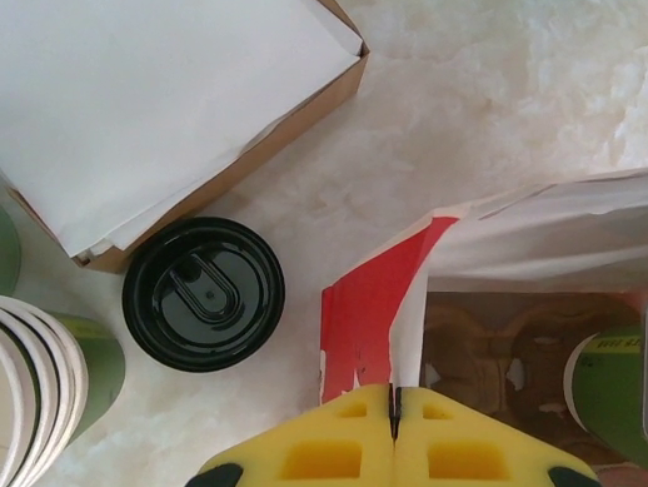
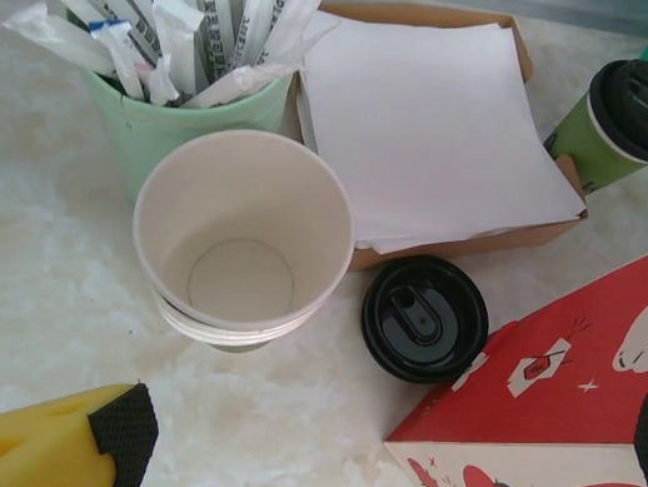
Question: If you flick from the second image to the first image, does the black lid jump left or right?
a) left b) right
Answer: a

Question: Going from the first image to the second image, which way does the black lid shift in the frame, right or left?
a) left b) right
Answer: b

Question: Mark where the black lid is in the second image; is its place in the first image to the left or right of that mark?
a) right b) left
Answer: b

